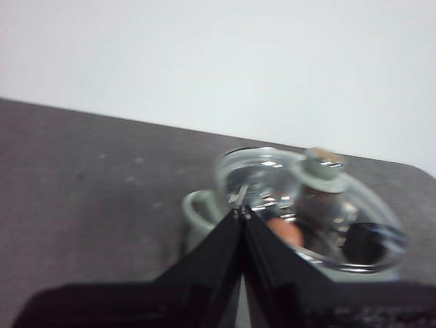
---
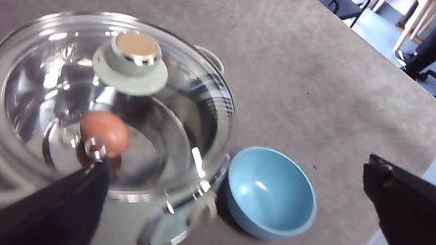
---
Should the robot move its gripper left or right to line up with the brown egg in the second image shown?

left

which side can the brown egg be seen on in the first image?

right

